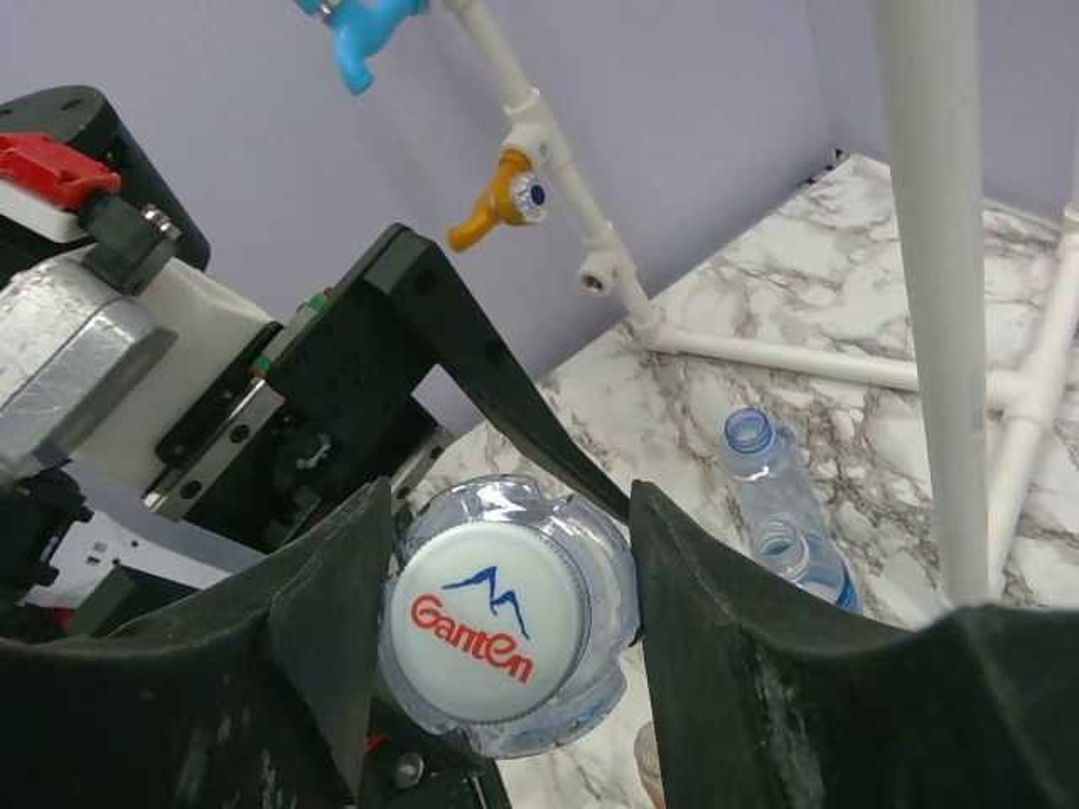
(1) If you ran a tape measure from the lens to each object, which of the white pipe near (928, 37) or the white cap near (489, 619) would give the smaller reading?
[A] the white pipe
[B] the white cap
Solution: [B] the white cap
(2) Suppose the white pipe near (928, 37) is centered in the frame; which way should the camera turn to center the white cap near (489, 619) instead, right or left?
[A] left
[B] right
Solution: [A] left
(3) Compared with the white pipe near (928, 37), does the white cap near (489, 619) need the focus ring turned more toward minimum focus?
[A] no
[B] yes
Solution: [B] yes
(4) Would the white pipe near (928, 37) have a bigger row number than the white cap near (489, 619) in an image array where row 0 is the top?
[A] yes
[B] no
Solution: [B] no
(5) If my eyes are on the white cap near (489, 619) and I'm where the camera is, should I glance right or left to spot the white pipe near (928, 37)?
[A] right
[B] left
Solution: [A] right
